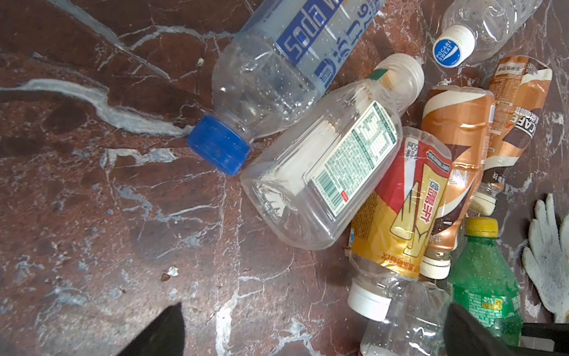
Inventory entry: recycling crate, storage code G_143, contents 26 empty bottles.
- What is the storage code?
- G_143
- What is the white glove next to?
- The white glove is next to the green bottle with the yellow cap.
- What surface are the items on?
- A reddish-brown marble-patterned surface
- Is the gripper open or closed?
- Open
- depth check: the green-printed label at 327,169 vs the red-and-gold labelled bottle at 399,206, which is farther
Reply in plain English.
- The red-and-gold labelled bottle is the more distant one.
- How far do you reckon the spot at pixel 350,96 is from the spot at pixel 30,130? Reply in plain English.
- approx 16.8 cm
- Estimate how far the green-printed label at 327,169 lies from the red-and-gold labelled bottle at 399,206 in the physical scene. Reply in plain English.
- 8.1 cm
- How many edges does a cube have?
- A cube has twelve edges.
